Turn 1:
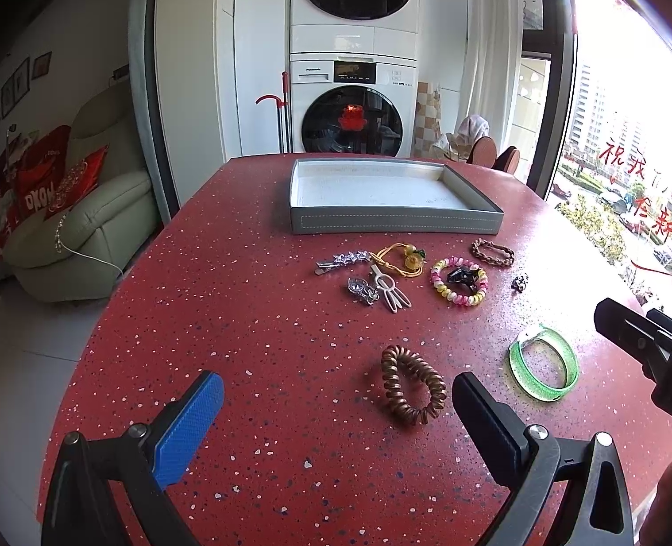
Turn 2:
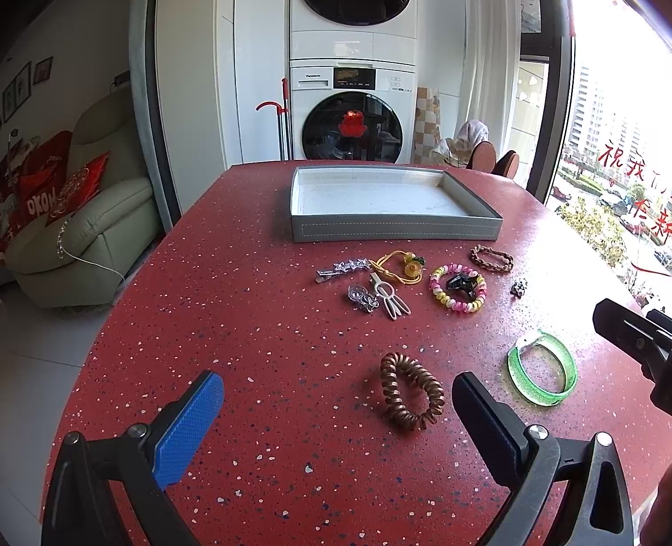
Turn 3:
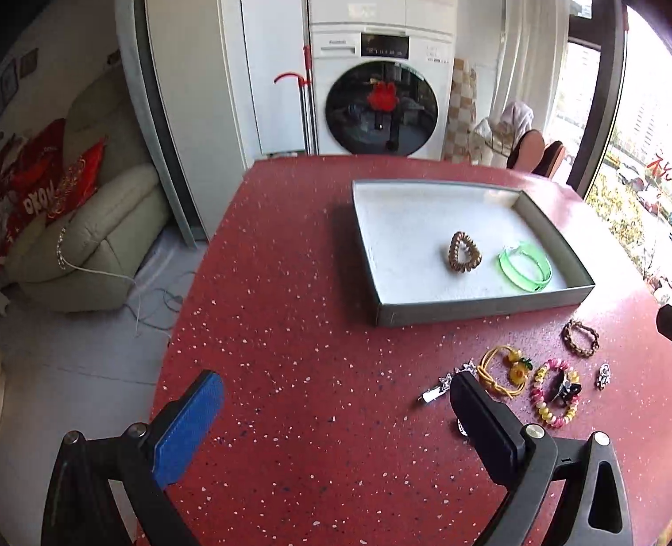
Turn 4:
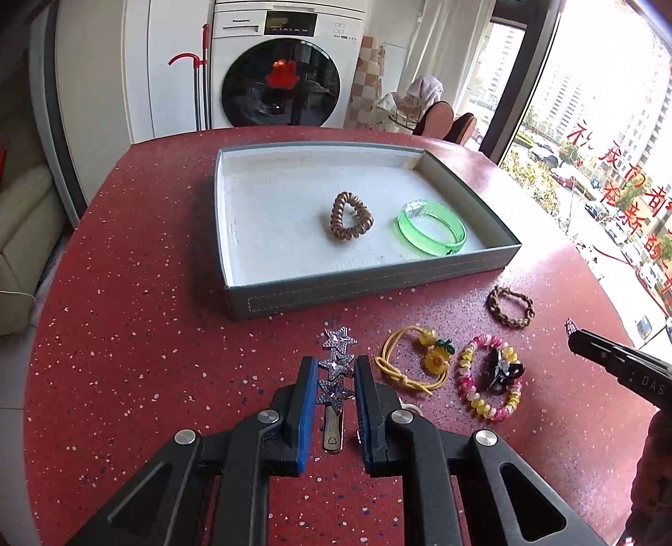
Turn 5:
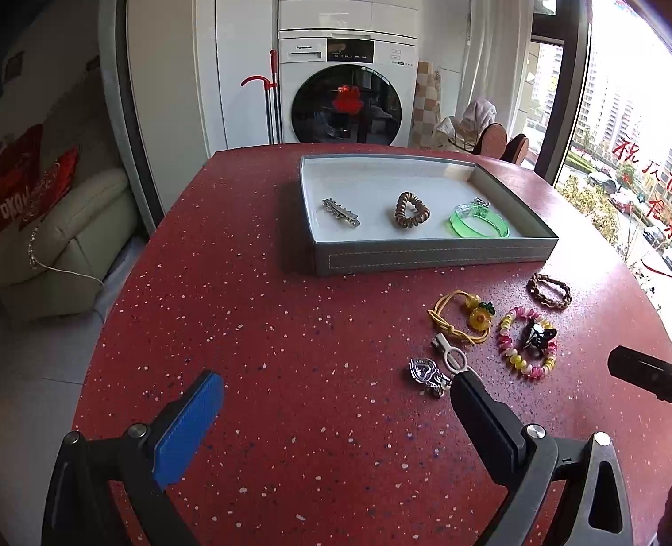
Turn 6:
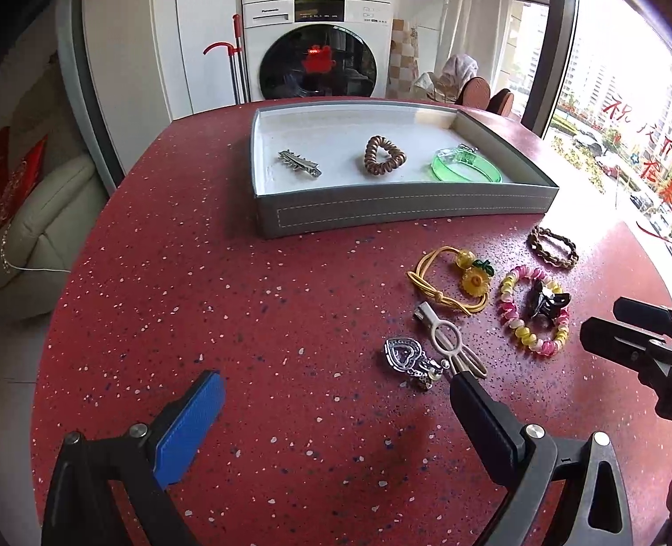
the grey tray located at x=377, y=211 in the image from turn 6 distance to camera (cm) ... 18.6
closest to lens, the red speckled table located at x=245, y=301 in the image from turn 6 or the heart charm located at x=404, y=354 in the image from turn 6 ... heart charm
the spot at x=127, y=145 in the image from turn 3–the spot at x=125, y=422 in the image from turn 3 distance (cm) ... 106.2
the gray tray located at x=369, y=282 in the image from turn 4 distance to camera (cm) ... 19.3
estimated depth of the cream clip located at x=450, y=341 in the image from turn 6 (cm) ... 13.6
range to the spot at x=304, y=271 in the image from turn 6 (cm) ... 16.9
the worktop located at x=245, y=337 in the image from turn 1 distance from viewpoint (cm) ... 20.8
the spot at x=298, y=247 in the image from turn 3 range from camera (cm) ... 32.4
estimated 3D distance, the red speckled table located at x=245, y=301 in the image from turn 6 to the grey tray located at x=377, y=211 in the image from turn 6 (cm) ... 10.7
